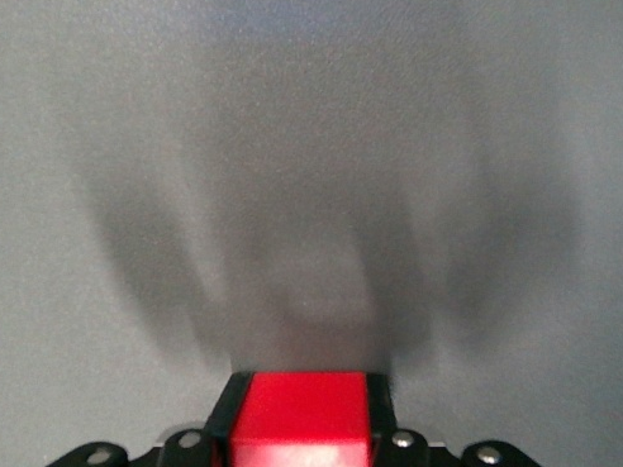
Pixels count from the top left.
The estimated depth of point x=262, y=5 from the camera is 5.1 inches.
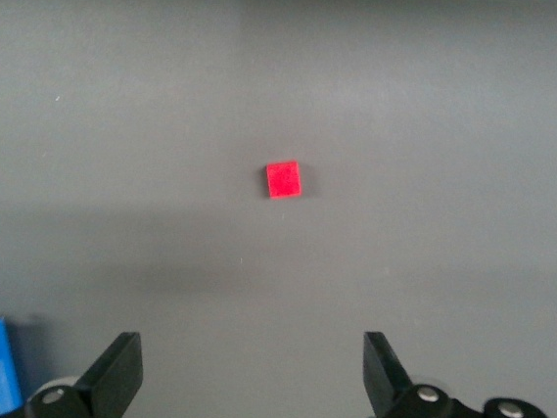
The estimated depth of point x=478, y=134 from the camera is 18.1 inches.
